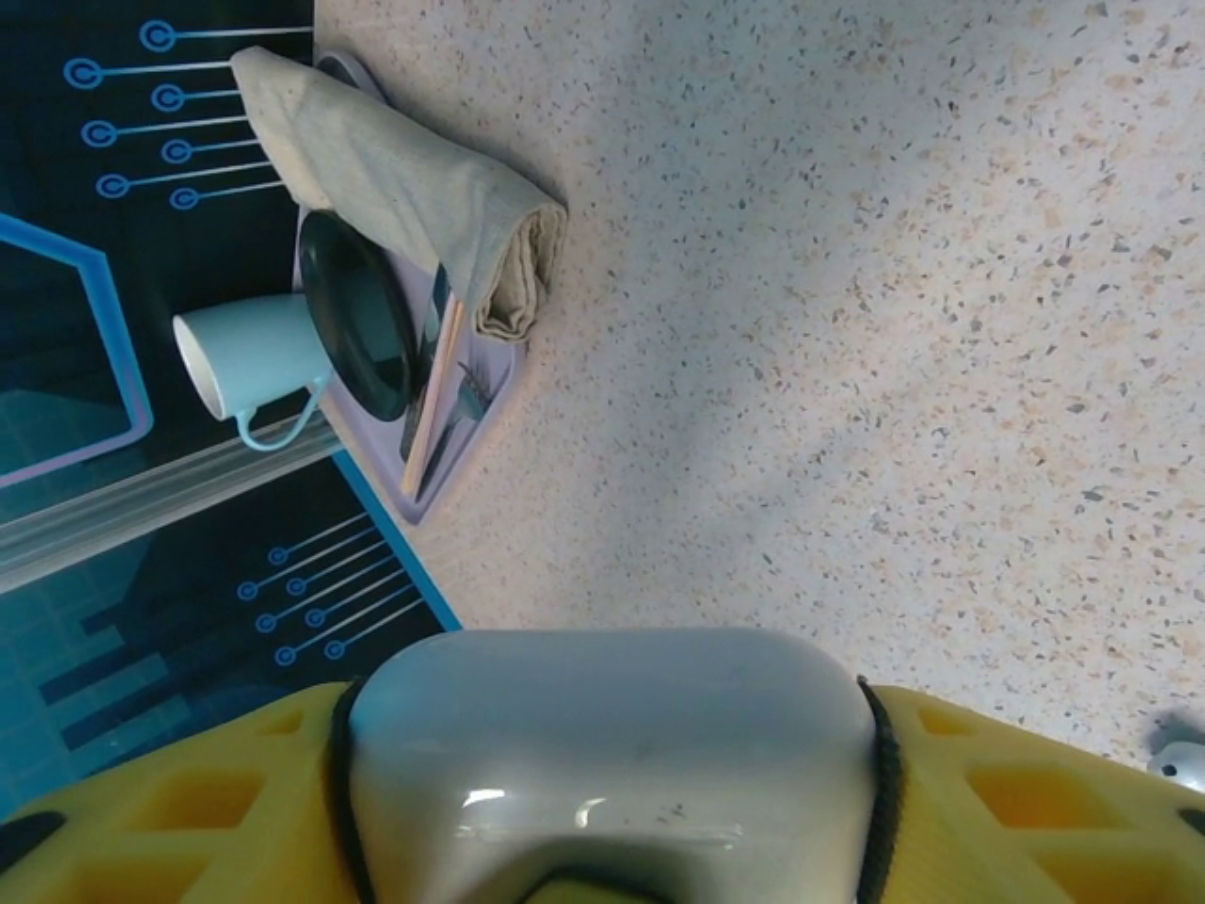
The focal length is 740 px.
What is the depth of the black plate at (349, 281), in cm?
48.5
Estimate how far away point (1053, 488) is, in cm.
21.4
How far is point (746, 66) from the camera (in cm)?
23.5
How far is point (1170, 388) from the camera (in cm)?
18.3
